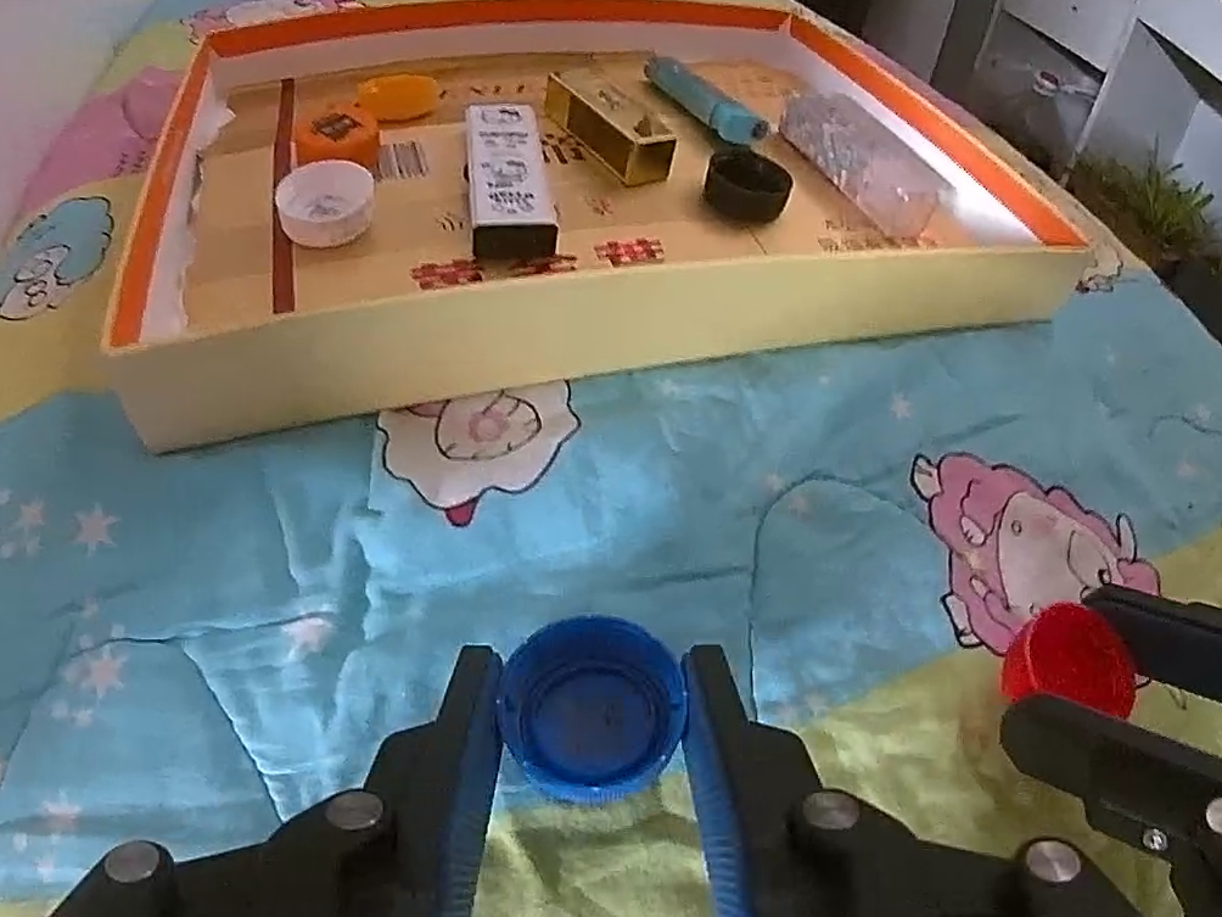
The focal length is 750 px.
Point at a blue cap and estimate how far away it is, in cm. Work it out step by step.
Position in the image: (593, 698)
Opposite edges: (591, 616), (591, 803)
Apparent size = 803 - 616 = 187 px
Actual size ≈ 3.0 cm
Depth = focal length · actual size / apparent size = 750 · 3.0 / 187 = 12.0 cm
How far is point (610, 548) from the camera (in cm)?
15.5
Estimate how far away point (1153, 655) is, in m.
0.12
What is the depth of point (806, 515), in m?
0.17
